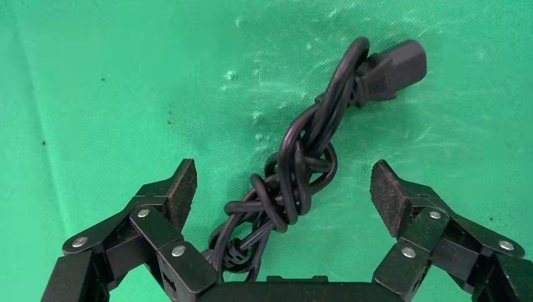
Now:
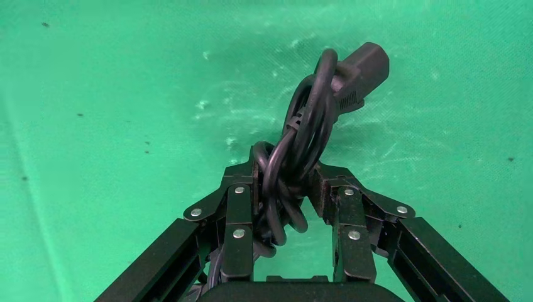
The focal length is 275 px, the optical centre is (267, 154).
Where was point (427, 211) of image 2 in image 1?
[457, 201]
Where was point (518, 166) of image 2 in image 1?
out of view
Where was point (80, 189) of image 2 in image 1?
[99, 158]
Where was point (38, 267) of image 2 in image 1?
[53, 234]
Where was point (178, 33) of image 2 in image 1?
out of view
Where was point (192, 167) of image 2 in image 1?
[214, 140]
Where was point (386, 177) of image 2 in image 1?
[417, 162]
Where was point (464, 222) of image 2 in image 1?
[495, 215]
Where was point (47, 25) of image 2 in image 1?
out of view
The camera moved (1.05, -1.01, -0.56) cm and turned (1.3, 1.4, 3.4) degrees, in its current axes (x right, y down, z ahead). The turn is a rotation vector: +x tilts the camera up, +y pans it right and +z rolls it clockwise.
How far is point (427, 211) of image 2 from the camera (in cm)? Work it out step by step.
Same point in image 1: (457, 201)
Lens distortion: small
Corrected for the turn = (457, 201) rotated by (-1.3, -1.4, -3.4) degrees = (450, 196)
Disparity in x = 450 - 427 = 23 px
Pixels from centre = 450 - 267 = 183 px
Depth = (focal length × move right - pixels from centre × move ahead) / disparity = (275 × 1.05 - 183 × (-0.56)) / 23 = (288.75 - (-102.48)) / 23 = 391.23 / 23 = 17.0 cm
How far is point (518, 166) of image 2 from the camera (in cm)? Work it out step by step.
Same point in image 1: out of view, so can't triangulate
Estimated depth ≈ 14.9 cm
